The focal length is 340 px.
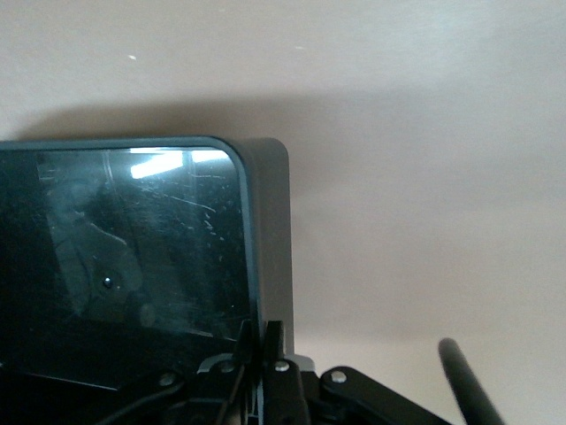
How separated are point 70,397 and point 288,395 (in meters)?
0.315

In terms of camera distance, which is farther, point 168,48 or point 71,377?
point 71,377

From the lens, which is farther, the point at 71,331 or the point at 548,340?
the point at 548,340

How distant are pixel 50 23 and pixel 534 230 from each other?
0.459 metres

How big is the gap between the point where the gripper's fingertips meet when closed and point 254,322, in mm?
25

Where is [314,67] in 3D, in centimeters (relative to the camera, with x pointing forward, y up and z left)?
(27.8, 11.9, -2.4)

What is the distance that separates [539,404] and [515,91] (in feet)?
1.157

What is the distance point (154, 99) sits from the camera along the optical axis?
0.295 metres

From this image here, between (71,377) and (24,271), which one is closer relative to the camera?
(24,271)

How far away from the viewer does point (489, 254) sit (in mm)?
326

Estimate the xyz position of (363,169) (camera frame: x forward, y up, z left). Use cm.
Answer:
(30.6, 4.0, -6.9)

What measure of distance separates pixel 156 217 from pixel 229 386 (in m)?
0.179

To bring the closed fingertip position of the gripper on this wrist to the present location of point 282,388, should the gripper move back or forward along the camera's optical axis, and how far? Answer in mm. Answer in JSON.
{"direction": "back", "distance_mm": 62}

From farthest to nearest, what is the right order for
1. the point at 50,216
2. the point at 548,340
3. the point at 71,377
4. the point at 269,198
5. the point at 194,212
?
the point at 548,340 > the point at 71,377 > the point at 50,216 > the point at 194,212 > the point at 269,198

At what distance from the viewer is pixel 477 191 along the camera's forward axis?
30.5 centimetres

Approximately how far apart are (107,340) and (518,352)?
418 mm

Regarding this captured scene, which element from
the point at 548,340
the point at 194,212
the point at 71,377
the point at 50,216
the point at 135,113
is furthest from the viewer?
the point at 548,340

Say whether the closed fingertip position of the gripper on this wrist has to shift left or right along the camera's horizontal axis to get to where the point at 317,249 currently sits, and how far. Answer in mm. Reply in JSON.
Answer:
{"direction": "right", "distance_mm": 42}

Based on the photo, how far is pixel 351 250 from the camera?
0.336 m

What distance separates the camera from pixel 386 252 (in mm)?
334

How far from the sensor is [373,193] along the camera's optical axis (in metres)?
0.313

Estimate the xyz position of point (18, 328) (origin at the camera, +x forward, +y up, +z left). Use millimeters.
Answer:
(324, -109, 255)

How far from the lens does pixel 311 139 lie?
0.299 meters

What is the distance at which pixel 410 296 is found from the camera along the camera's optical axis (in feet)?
1.148

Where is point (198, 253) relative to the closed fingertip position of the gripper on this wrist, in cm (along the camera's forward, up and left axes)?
(9.6, 3.0, 5.5)

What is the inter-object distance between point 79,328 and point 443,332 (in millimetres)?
362

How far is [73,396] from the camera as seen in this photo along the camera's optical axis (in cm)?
31.1
